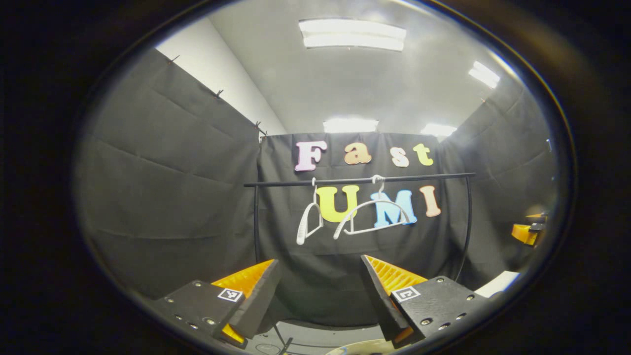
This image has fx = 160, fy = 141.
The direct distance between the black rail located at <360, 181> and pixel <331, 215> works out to 25.1 in.
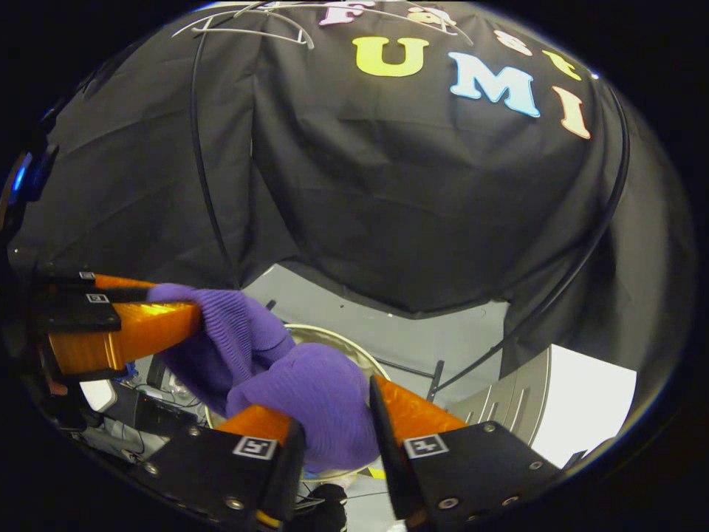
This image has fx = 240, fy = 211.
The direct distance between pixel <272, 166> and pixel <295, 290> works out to 33.0 in.
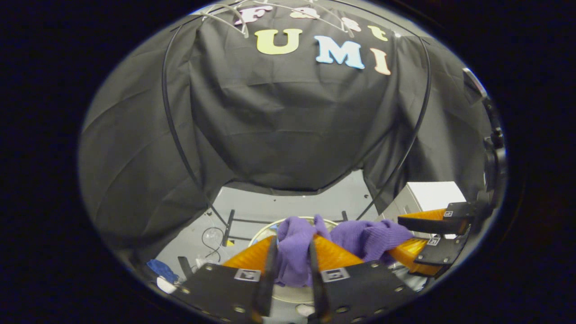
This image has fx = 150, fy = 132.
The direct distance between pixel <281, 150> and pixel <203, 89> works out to 28.3 in.
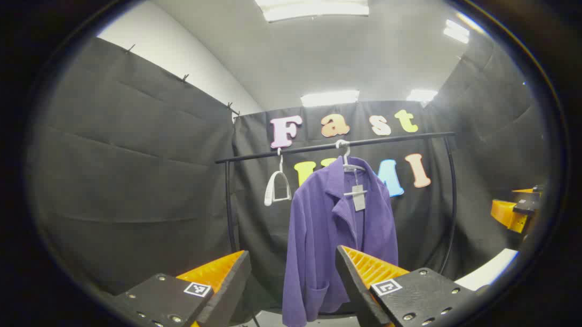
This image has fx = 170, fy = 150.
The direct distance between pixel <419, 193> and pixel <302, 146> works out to 37.9 in.
